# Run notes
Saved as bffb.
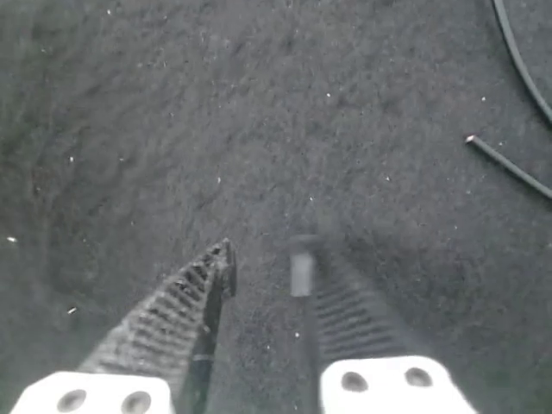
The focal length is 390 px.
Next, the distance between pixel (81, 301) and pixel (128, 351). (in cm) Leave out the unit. 8.5
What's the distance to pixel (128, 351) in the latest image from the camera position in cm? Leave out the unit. 8.3
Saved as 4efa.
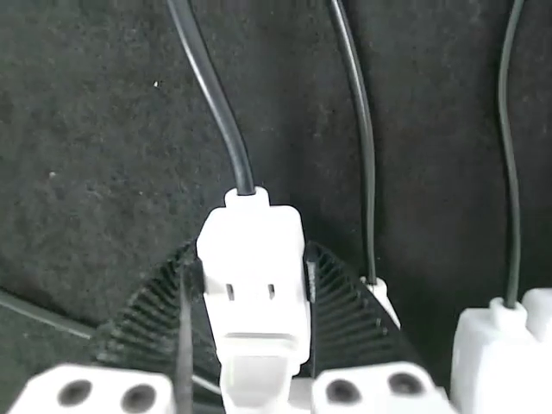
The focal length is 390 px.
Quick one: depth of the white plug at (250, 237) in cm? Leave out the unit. 11.0
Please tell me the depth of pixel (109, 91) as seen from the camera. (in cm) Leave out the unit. 12.4
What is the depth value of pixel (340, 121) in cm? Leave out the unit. 12.5
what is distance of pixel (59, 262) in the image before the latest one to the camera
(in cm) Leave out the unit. 15.7
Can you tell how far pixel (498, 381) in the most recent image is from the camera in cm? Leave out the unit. 12.8
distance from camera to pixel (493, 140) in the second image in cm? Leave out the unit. 12.9
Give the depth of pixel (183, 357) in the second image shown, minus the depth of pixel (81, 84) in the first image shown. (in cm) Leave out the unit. -7.3
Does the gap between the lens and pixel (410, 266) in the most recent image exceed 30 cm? no
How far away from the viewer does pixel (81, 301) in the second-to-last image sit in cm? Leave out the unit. 15.5
